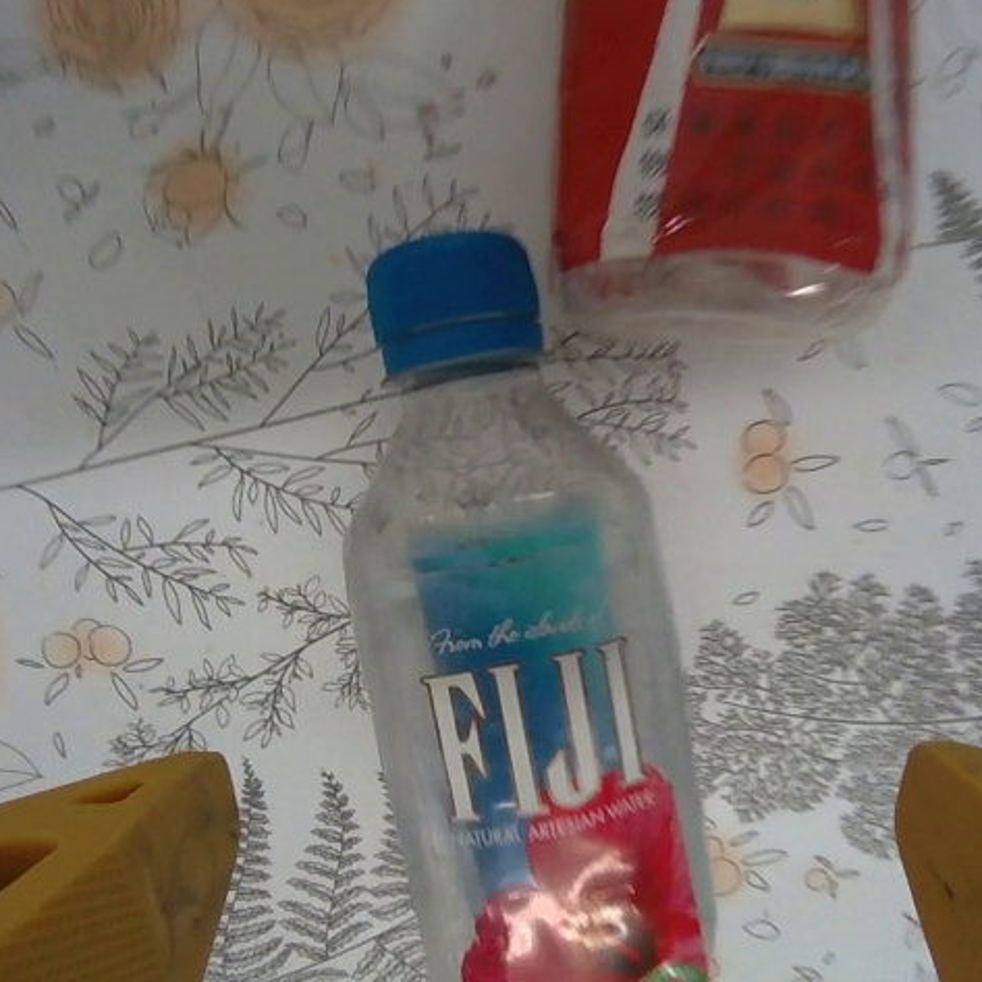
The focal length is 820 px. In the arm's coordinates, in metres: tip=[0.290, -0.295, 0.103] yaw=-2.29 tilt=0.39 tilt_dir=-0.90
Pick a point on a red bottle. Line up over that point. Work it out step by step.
Red bottle: at (735, 142)
Where the gripper would land: (551, 700)
Gap right in the picture ≈ 0.028 m
Gap up in the picture ≈ 0.082 m
Picture right, in the arm's axes = (cos(yaw), sin(yaw)) = (cos(-2.29), sin(-2.29)) = (-0.659, -0.752)
Picture up, in the arm's axes = (-sin(yaw), cos(yaw)) = (0.752, -0.659)
Move = gap right * picture right + gap up * picture up = 0.028 * (-0.659, -0.752) + 0.082 * (0.752, -0.659) = (0.043, -0.075) m
Target = tip + move = (0.290, -0.295) + (0.043, -0.075) = (0.333, -0.370) m
Distance to move = sqrt(0.043^2 + (-0.075)^2) = 0.086 m
Lined up before moving (within 0.02 m)? 0.086 >= 0.02, so no
